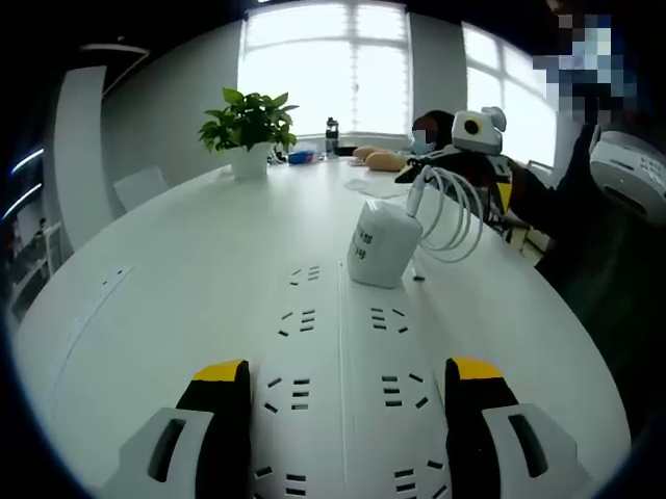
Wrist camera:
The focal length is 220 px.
Q: Pixel [518, 326] or the power strip at pixel [343, 353], farther from camera? Use a full sentence.
A: Given pixel [518, 326] and the power strip at pixel [343, 353], the farther one from the lens is pixel [518, 326].
Q: Now find how far the charger at pixel [382, 243] is from the power strip at pixel [343, 353]. I need it in mm. Use a full sentence.
A: The real-world distance between the power strip at pixel [343, 353] and the charger at pixel [382, 243] is approximately 67 mm.
Q: Is the charger at pixel [382, 243] less than 260 mm out from the lens?
A: yep
Q: Work out whether the white desk at pixel [187, 261] or pixel [313, 123] is the more distant one. Use a full sentence.
A: For the white desk at pixel [187, 261] versus pixel [313, 123], the deeper object is pixel [313, 123].
Q: Could you check which is nearer to the camera, pixel [401, 260] or pixel [258, 116]? Use a full sentence.
A: Between pixel [401, 260] and pixel [258, 116], the lens is nearest to pixel [401, 260].
Q: Tell me the distance from the camera to pixel [410, 132]. I need it in mm. Use a full sentence.
A: The range from the camera to pixel [410, 132] is 1895 mm.
Q: What depth would a depth sensor at the camera report for pixel [484, 147]? I need it in mm. Use a full sentence.
A: From the look of it, pixel [484, 147] is 236 mm from the camera.
Q: Range to pixel [464, 324]? I need it in mm. Use a full sentence.
A: From where the picture was taken, pixel [464, 324] is about 147 mm away.
